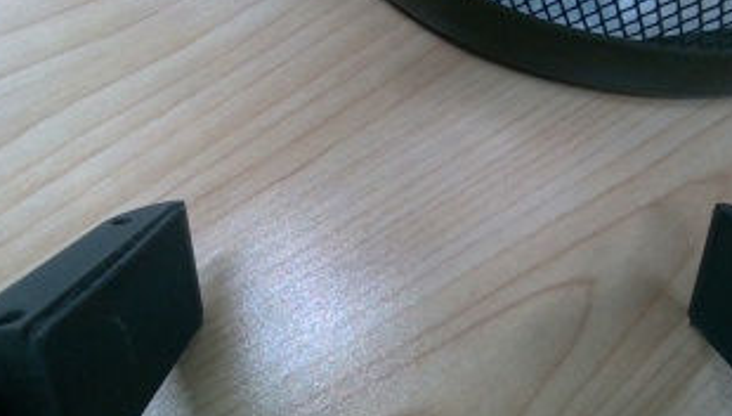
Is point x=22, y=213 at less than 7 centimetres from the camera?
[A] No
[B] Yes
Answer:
A
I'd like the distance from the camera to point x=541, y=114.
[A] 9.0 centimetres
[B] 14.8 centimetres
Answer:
B
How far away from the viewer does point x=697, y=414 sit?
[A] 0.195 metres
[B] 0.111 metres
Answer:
B
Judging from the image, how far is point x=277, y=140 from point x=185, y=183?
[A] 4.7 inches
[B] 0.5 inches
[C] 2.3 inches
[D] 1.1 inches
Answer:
D
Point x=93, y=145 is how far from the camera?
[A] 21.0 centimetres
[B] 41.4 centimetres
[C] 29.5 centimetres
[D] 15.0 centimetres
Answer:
D
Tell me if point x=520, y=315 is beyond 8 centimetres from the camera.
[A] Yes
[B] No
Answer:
A
